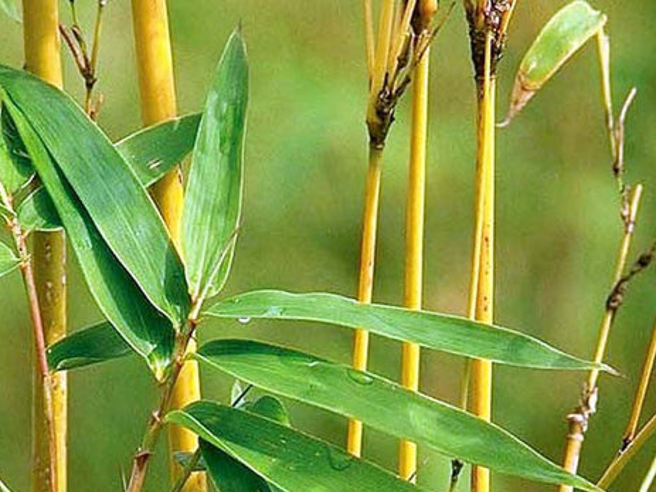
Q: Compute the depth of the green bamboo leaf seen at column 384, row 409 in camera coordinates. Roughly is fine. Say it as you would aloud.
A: sixty-two centimetres
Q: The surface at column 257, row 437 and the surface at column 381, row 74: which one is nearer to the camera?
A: the surface at column 257, row 437
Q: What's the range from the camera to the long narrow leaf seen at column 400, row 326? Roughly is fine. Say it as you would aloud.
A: sixty-four centimetres
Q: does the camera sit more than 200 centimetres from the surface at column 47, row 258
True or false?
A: false
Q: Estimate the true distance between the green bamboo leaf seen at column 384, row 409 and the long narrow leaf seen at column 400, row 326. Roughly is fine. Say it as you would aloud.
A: three centimetres
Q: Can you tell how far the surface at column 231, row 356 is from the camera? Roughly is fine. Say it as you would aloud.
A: sixty-four centimetres
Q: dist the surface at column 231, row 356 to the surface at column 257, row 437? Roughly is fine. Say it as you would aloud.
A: three centimetres
